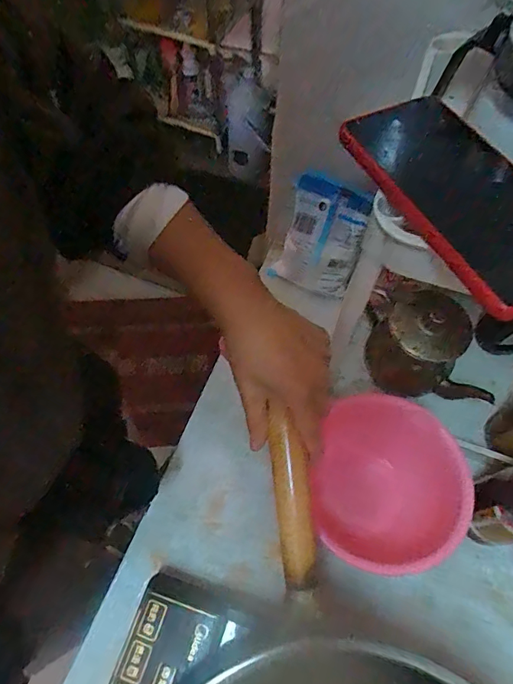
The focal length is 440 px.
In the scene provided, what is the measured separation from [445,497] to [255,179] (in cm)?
40.3

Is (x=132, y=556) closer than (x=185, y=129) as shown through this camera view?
Yes

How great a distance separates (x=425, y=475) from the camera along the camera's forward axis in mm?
422

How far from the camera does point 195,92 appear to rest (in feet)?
1.622

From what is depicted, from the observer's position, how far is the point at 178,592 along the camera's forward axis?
39.2 cm

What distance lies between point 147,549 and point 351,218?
1.348 ft

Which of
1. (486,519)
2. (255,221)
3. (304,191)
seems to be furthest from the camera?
(255,221)

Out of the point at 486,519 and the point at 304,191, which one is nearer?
the point at 486,519

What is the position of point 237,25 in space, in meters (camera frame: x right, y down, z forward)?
(-0.017, -0.276, 0.387)

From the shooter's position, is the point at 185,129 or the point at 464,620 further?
the point at 185,129

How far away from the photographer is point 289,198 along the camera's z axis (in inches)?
20.65

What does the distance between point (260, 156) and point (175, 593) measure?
17.94 inches

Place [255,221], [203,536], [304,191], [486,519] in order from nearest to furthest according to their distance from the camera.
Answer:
1. [486,519]
2. [203,536]
3. [304,191]
4. [255,221]

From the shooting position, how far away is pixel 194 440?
496 mm

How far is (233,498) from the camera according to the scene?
48.2 centimetres

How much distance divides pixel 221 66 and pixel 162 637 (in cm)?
52.8

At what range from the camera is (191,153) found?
0.562 metres

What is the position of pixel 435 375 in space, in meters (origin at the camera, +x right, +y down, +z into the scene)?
(0.197, 0.037, 0.488)

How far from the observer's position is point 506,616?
429 millimetres

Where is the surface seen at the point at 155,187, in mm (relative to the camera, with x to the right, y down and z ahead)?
(-72, -110, 317)

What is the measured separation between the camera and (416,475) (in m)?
0.426

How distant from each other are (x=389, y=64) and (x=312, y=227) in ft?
0.589

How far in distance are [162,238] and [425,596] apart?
0.420 metres
